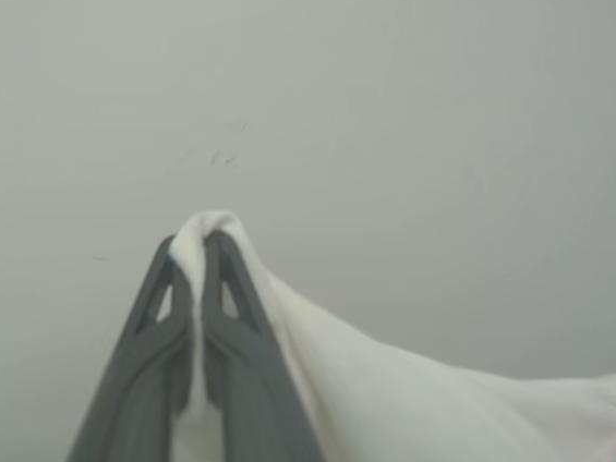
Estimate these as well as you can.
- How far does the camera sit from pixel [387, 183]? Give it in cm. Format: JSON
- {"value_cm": 50.7}
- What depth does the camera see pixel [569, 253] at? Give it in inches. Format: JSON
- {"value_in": 22.7}
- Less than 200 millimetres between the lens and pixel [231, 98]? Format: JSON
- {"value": false}
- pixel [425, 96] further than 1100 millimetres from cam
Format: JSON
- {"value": false}
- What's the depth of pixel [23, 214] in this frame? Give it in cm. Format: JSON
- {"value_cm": 43.9}
